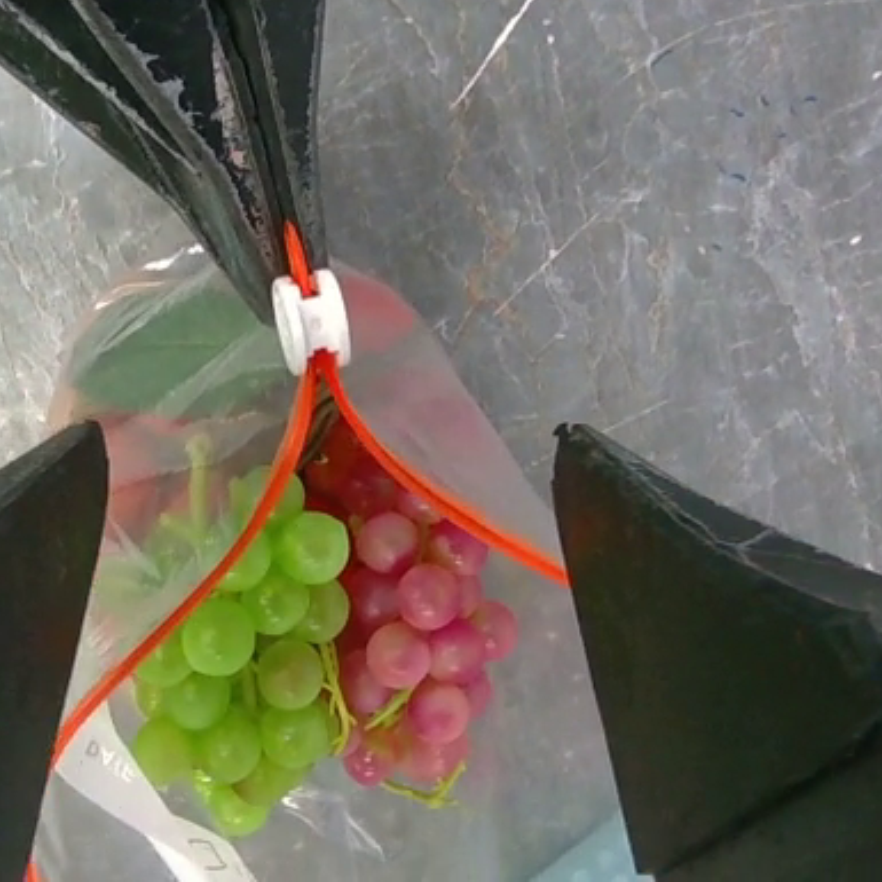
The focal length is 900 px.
How far would my fingertips travel in a straight line to get to the bag located at (305, 812)? A rough figure will do.
About 0.34 m.
